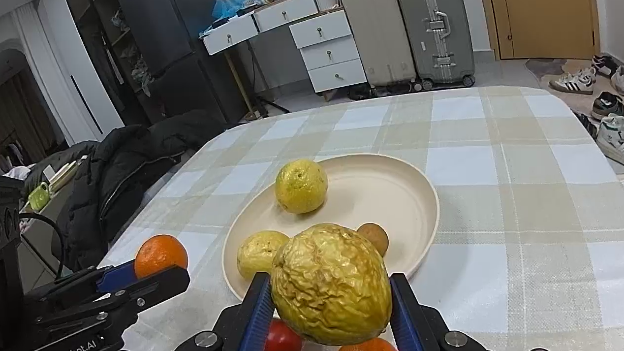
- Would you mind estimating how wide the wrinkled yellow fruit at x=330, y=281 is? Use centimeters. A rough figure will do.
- 4 cm or so.
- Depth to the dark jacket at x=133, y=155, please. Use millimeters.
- 773 mm or so.
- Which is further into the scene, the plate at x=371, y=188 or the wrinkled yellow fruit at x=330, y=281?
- The plate is further away.
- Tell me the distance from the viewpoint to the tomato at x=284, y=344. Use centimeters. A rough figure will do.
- The tomato at x=284, y=344 sits about 19 cm away.
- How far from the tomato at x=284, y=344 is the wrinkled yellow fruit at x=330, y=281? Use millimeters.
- Estimated: 121 mm.
